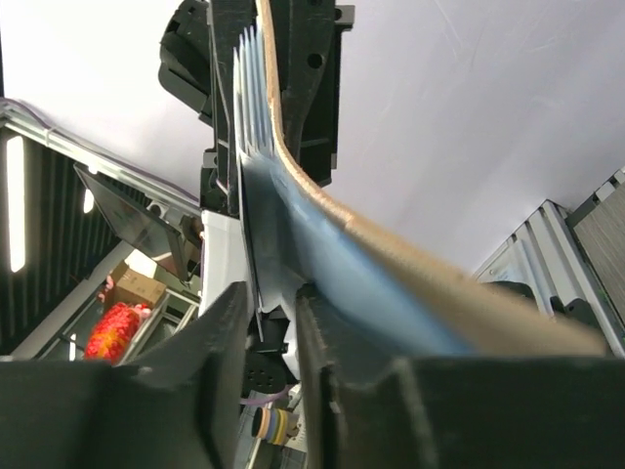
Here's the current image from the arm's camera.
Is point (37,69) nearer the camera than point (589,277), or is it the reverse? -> Point (589,277) is closer.
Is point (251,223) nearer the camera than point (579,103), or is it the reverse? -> Point (251,223) is closer.
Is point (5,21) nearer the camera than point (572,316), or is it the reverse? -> Point (572,316) is closer.
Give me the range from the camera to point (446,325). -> The depth is 9.4 centimetres.
